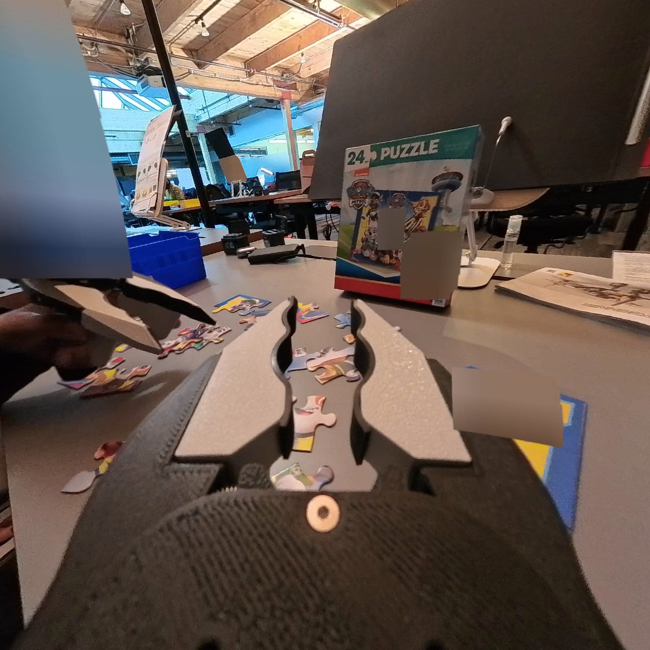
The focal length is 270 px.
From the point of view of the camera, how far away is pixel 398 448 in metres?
0.065

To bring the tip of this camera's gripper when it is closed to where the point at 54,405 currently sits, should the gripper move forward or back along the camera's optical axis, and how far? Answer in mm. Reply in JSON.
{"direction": "forward", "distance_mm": 138}

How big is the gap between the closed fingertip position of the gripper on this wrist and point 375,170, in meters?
0.324

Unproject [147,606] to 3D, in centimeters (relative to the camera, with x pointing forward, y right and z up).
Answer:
(4.0, -2.6, -4.1)

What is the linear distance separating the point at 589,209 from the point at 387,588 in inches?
99.79

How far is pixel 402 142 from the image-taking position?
1.185 feet

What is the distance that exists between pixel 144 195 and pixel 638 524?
1.605 m

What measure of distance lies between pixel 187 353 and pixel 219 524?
34.5 centimetres

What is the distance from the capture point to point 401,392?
0.261 feet

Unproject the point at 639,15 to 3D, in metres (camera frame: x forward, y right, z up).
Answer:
(0.268, 0.310, 0.305)

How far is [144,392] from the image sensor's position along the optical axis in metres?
0.291

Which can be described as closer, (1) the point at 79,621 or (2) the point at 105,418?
(1) the point at 79,621

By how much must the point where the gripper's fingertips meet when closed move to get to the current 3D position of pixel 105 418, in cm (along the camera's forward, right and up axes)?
(11.1, -21.2, -10.5)

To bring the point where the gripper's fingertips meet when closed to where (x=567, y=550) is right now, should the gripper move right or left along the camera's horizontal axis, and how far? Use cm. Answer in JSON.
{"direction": "right", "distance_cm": 4.4}

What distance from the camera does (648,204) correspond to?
4.268ft

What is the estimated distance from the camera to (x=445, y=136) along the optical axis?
12.99 inches

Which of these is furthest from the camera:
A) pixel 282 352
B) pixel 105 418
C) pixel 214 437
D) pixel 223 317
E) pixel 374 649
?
pixel 223 317

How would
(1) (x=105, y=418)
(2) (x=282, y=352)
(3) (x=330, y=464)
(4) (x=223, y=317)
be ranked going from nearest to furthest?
(2) (x=282, y=352), (3) (x=330, y=464), (1) (x=105, y=418), (4) (x=223, y=317)

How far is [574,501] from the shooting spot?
0.521ft

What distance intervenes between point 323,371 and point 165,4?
6544 mm

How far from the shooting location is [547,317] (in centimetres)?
33.4

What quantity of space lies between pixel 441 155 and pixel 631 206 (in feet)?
11.699

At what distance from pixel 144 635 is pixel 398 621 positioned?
35 mm

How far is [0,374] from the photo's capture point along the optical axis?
0.259 m

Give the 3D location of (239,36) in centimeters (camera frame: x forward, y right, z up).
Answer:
(487.1, -153.3, 514.9)

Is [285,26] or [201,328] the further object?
[285,26]
